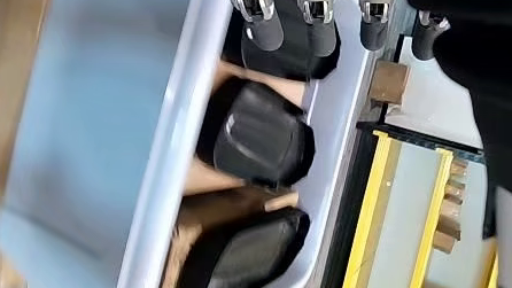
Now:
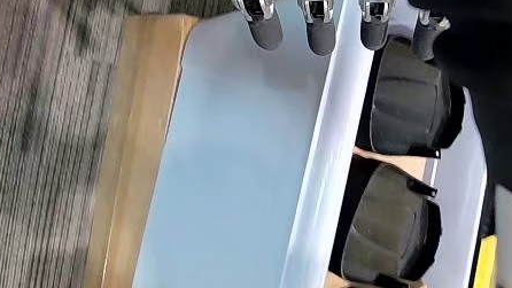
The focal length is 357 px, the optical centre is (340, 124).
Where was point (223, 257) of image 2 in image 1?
[101, 148]
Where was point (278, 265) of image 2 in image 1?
[150, 143]
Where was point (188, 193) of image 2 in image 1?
[64, 99]
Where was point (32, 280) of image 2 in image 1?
out of view
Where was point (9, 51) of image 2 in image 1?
out of view
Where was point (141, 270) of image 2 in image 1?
[15, 176]
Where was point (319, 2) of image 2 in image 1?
on the gripper
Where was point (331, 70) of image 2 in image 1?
out of view
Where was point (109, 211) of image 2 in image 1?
out of view
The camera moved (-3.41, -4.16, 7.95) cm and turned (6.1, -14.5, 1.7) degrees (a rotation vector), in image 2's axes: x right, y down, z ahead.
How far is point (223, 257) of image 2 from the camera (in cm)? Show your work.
In image 1: (101, 148)
Lens distortion: small
Without the rotation = (101, 148) rotated by (-6.1, 14.5, -1.7) degrees = (214, 187)
Shift in y = 187 - 257 = -70 px
Pixels from centre = 187 - 124 = 63 px
Depth = (focal length * move down - pixels from centre * move ahead) / shift = (357 * (-4.16) - 63 * 7.95) / (-70) = (-1485.12 - 500.85) / (-70) = -1985.97 / (-70) = 28.4 cm
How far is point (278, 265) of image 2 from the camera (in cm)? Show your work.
In image 1: (150, 143)
Lens distortion: small
Without the rotation = (150, 143) rotated by (-6.1, 14.5, -1.7) degrees = (254, 182)
Shift in y = 182 - 265 = -83 px
Pixels from centre = 182 - 124 = 58 px
Depth = (focal length * move down - pixels from centre * move ahead) / shift = (357 * (-4.16) - 58 * 7.95) / (-83) = (-1485.12 - 461.1) / (-83) = -1946.22 / (-83) = 23.4 cm
